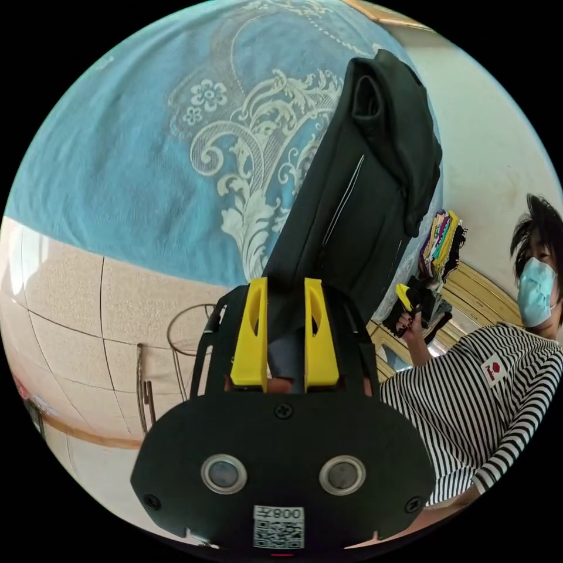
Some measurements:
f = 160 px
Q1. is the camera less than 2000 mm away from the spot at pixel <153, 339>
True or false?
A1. True

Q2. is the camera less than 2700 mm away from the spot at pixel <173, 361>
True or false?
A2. True

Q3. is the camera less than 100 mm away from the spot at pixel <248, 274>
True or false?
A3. False

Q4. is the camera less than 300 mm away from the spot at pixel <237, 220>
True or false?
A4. True

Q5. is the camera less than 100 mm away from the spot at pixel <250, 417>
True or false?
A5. True

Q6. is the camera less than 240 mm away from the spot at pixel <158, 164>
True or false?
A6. True

